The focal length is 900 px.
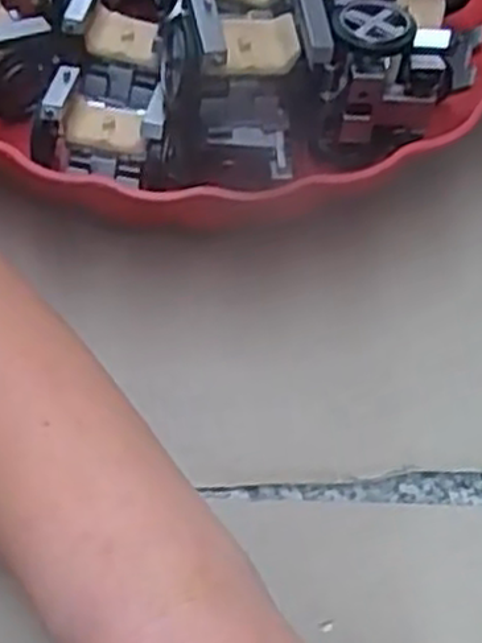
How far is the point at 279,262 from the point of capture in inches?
12.41

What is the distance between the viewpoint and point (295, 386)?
297 millimetres

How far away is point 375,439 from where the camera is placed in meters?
0.288

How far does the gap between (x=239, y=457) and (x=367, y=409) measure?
0.146 feet

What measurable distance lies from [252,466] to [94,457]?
0.087 meters

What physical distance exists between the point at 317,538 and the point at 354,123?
145mm

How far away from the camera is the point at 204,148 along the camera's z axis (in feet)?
0.995

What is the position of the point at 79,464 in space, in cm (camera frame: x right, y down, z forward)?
(-3.7, 3.3, 20.1)

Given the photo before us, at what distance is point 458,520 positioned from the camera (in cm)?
28.0

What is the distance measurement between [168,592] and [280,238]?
0.160 m

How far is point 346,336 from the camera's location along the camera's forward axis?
307mm

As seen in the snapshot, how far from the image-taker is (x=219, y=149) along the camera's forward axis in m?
0.304

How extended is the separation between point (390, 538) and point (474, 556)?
0.025 m

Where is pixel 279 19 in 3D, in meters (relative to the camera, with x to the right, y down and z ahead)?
(0.011, -0.097, 0.304)

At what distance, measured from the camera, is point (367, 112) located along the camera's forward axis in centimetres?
32.3

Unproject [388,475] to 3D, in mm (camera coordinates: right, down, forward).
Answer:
(46, 49, 283)

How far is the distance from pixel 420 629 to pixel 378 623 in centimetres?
1.2

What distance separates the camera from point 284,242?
1.039 ft
